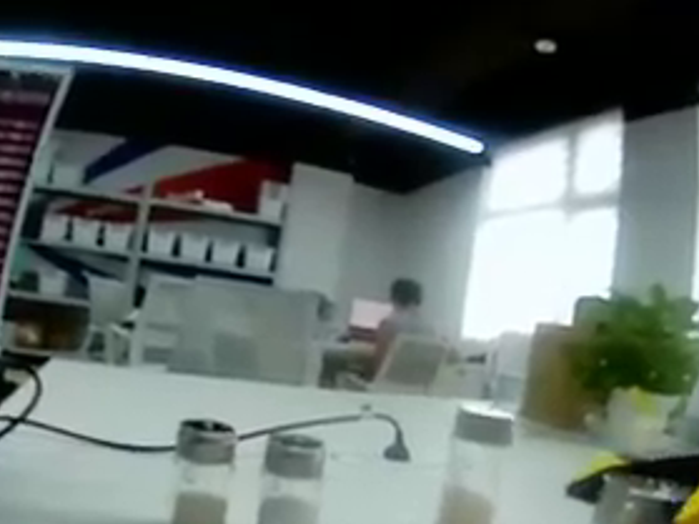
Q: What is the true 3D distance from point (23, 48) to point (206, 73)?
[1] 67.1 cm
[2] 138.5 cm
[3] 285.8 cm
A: 2
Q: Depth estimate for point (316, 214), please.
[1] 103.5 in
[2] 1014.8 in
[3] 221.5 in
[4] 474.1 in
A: 3
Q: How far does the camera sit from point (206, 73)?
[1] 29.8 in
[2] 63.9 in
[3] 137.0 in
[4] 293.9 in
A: 3
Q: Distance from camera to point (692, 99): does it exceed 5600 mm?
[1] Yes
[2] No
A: 2
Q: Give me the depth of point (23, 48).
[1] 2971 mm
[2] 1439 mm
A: 1
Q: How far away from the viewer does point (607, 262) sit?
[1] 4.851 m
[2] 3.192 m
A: 2
